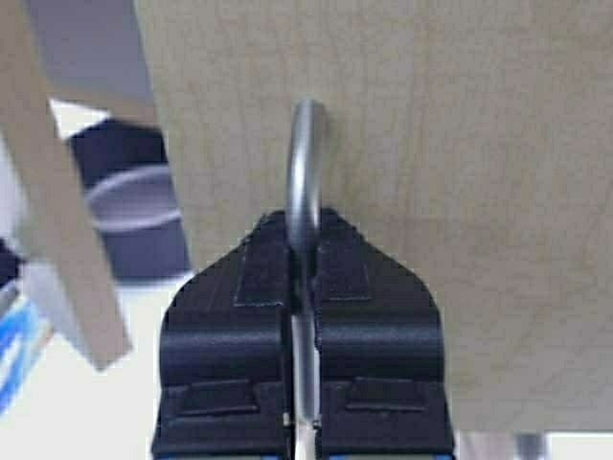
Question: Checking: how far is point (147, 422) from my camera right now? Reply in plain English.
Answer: I'd say 52.9 cm.

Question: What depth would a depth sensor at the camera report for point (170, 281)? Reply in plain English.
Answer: Close to 63.5 cm.

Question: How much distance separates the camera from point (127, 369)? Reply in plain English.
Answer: About 56.7 cm from the camera.

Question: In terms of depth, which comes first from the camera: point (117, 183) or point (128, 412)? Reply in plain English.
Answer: Point (128, 412), I think.

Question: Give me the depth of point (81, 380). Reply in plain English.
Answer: I'd say 55.8 cm.

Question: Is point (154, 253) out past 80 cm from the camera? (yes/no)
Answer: No

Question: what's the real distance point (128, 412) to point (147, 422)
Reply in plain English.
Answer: Around 2.1 cm, point to point.

